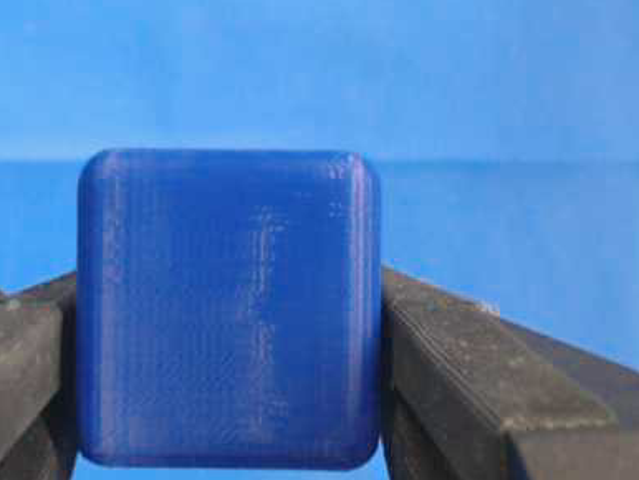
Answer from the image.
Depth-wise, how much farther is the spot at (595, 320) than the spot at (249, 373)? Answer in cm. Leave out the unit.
20.4
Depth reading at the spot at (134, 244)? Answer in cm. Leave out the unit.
12.9
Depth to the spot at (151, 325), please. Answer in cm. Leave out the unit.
12.9
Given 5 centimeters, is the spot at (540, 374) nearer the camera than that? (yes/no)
no
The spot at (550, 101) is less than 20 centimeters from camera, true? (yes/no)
no
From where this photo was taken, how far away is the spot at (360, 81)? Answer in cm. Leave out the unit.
33.2
